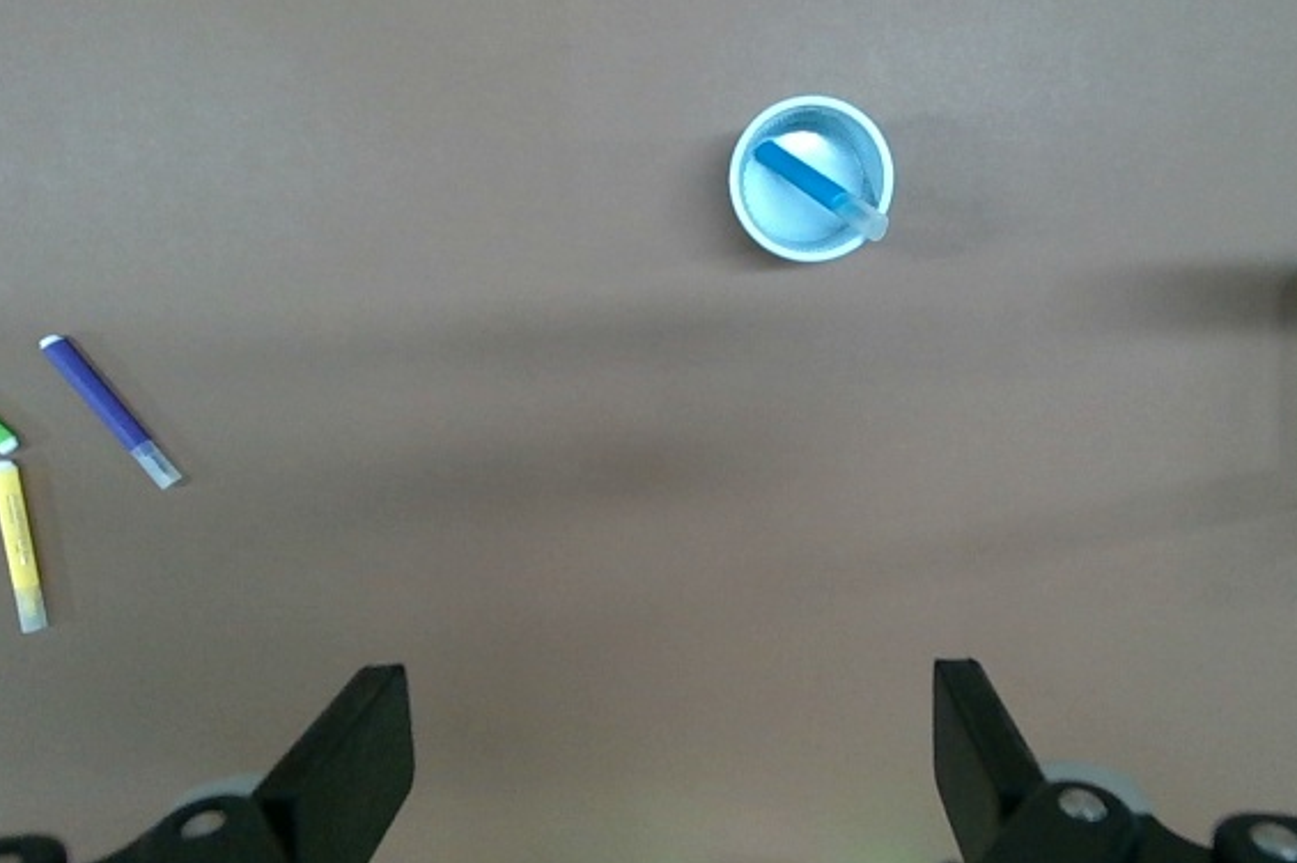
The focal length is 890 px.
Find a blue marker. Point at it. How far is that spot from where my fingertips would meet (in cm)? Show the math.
Where the fingertips would meet: at (672, 676), depth ≈ 16.4 cm
Blue marker: at (60, 350), depth ≈ 62.1 cm
Ahead = object depth - fingertip depth = 62.1 - 16.4 = 45.7 cm
Right of the fingertips ≈ -46.2 cm
Down from the fingertips ≈ -6.2 cm
Total distance = sqrt(ahead^2 + right^2 + down^2) = sqrt(45.7^2 + (-46.2)^2 + (-6.2)^2) = 65.3 cm
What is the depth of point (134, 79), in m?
0.593
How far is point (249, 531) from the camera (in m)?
0.652
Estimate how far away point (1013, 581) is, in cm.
63.0
